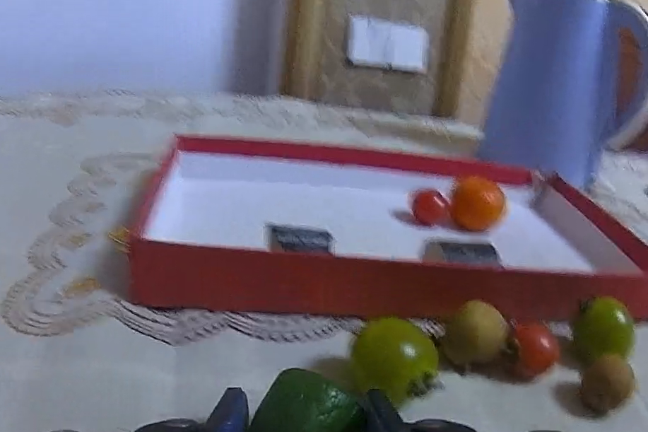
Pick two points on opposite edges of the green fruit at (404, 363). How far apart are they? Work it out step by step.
True size ≈ 3.4 cm
Endpoints: (353, 342), (436, 377)
Size in the image = √((436 − 353)² + (377 − 342)²) = 90 px
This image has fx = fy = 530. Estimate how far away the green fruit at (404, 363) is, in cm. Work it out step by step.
Distance = focal length × true size / size in the image = 530 × 3.4 / 90 = 20.0 cm
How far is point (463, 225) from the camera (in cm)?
36.4
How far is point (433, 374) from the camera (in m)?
0.189
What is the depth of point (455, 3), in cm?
98.8
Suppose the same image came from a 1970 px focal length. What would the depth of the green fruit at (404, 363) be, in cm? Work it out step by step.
Distance = focal length × true size / size in the image = 1970 × 3.4 / 90 = 74.4 cm
